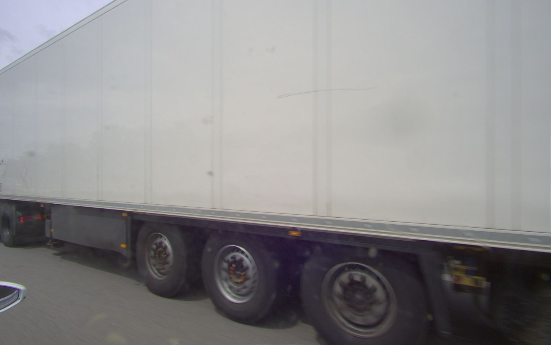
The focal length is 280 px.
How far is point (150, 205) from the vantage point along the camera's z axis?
3.67 meters

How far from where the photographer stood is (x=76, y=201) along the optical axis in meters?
4.78

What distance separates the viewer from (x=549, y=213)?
5.37 feet

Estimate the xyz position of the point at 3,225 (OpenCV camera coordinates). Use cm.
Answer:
(-656, 109, 677)

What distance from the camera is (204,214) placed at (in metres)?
3.12

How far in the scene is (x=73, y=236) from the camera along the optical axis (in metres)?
5.25

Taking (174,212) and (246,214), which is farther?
(174,212)

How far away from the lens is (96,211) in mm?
4481

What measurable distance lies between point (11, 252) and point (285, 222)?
22.2ft

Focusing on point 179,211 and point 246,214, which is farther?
point 179,211

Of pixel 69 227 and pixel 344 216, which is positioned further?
pixel 69 227

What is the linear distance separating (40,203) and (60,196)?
5.53ft

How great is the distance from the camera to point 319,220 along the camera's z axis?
234 cm

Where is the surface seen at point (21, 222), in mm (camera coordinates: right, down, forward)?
(-5599, 948, 6214)

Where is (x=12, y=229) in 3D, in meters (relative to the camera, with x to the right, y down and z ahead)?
(-5.93, 1.11, 6.34)

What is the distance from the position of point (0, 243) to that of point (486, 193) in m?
9.66

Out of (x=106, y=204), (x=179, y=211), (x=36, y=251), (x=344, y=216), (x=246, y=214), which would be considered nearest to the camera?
(x=344, y=216)

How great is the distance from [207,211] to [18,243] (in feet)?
22.7

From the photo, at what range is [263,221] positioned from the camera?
2.72 m

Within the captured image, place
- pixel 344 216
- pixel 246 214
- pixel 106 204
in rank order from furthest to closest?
1. pixel 106 204
2. pixel 246 214
3. pixel 344 216

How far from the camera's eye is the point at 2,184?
21.9 feet

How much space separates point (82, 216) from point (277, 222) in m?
4.06

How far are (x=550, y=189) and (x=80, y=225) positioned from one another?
19.1 feet
